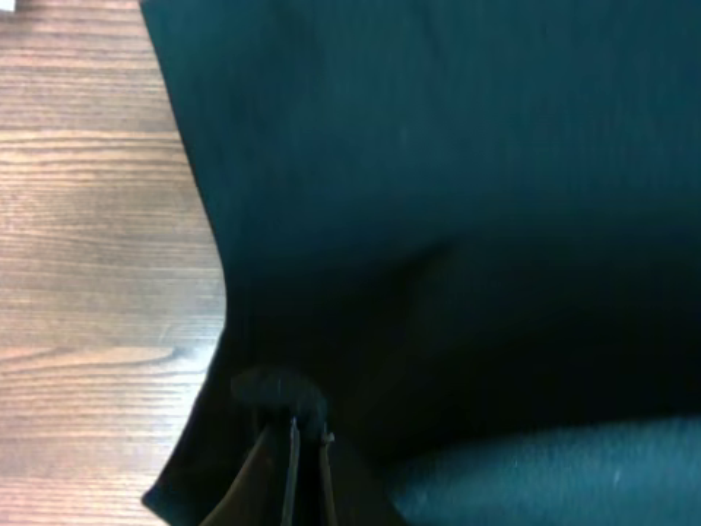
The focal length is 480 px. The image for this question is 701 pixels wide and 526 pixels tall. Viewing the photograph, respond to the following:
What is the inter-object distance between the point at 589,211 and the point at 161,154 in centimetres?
28.8

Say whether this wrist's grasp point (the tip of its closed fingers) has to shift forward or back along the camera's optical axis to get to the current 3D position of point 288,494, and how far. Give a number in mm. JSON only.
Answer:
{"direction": "back", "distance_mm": 32}

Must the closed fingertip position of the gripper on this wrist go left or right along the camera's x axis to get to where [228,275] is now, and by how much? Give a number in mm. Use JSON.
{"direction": "left", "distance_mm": 80}

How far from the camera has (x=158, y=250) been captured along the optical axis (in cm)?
33.7

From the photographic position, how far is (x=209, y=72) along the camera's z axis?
1.011 feet

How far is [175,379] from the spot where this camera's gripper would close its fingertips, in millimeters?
307

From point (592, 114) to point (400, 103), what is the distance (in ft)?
0.397

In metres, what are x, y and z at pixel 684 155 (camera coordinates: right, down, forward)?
(0.208, -0.067, 0.311)

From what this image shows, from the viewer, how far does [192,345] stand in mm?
360

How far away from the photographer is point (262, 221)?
32.7cm

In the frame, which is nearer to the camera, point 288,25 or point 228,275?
point 288,25

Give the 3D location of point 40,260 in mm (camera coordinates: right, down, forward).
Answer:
(-226, -2, 327)

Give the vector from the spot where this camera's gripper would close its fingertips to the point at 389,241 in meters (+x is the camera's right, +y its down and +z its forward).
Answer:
(0.034, -0.048, 0.229)

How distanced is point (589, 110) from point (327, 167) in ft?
0.558

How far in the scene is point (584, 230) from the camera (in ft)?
1.051

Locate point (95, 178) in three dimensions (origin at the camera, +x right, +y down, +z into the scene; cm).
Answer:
(-17.8, -5.9, 31.7)

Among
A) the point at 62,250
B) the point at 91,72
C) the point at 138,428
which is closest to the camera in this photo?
the point at 91,72

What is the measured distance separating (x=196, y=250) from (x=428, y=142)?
180mm

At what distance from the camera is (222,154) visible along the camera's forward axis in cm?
32.1

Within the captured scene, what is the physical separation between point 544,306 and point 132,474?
1.152 ft

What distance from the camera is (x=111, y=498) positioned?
389 mm

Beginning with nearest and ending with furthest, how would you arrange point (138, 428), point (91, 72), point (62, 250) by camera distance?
point (91, 72) < point (62, 250) < point (138, 428)

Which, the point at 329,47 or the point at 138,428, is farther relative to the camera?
the point at 138,428

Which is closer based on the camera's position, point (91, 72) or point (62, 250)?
point (91, 72)

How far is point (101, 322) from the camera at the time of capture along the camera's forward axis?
0.346 m

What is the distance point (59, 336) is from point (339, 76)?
28.2cm

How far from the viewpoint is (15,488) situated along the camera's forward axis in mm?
376
